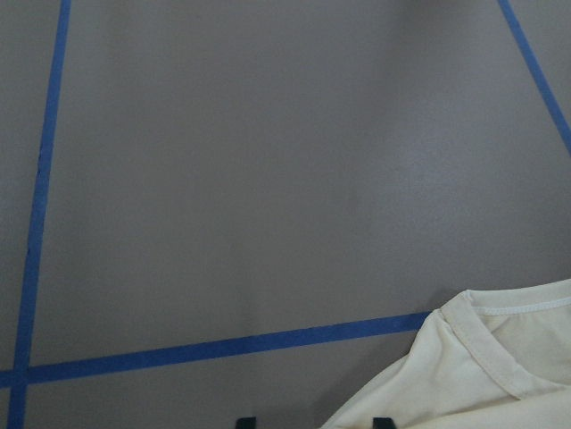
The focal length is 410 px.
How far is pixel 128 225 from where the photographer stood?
291 mm

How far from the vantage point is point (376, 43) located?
0.36 metres

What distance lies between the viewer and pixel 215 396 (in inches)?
9.59

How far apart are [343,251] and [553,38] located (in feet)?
0.91

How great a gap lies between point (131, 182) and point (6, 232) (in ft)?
0.30

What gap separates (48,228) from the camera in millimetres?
290

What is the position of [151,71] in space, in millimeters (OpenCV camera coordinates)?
(-112, -121, 346)

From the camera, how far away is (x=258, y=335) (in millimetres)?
257

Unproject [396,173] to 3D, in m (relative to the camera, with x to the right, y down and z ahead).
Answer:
(0.081, -0.032, 0.306)

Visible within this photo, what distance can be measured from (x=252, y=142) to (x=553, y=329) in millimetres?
236

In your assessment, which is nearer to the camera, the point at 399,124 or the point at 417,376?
the point at 417,376

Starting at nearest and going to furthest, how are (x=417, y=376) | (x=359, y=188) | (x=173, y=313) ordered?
(x=417, y=376), (x=173, y=313), (x=359, y=188)

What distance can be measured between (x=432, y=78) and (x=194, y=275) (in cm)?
24.7

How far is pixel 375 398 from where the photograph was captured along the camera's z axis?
233mm

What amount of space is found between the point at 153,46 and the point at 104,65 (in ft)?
0.14

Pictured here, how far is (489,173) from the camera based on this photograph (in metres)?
0.30

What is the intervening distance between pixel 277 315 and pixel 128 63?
9.69 inches

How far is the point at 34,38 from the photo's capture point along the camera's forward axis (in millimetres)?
362

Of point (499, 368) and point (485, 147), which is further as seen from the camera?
point (485, 147)

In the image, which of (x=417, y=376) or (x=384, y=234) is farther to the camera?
(x=384, y=234)

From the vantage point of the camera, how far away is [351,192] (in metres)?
0.30

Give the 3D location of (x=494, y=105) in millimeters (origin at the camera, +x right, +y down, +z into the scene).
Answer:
(167, -89, 331)

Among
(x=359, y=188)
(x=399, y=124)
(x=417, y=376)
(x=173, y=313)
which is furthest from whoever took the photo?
(x=399, y=124)
